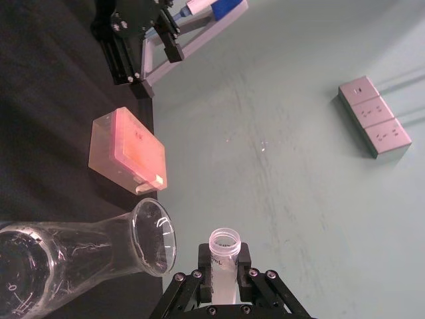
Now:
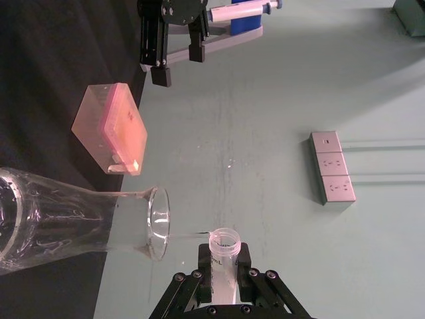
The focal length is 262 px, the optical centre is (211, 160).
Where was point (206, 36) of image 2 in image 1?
[176, 33]
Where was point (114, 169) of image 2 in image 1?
[142, 189]
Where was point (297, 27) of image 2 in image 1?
out of view
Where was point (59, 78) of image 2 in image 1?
[61, 123]
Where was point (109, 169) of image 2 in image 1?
[138, 191]
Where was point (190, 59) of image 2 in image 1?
[171, 61]
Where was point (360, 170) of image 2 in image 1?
[408, 108]
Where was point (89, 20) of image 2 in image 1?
[75, 61]
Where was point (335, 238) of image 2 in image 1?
[400, 190]
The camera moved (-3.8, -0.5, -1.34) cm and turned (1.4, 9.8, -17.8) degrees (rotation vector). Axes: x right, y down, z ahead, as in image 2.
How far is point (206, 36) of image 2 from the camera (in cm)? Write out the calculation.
Same point in image 1: (176, 33)
Lens distortion: small
Corrected for the turn = (176, 33) rotated by (-1.4, -9.8, 17.8) degrees = (171, 26)
Parallax in x = 171 - 206 = -35 px
Pixels from centre = 171 - 211 = -40 px
Depth = (focal length * move right - pixels from centre * move ahead) / parallax = (262 * (-3.8) - (-40) * (-1.34)) / (-35) = (-995.6 - 53.6) / (-35) = -1049.2 / (-35) = 30.0 cm
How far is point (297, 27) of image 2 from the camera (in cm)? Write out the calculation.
Same point in image 1: out of view, so can't triangulate
Depth by eye ≈ 124.4 cm
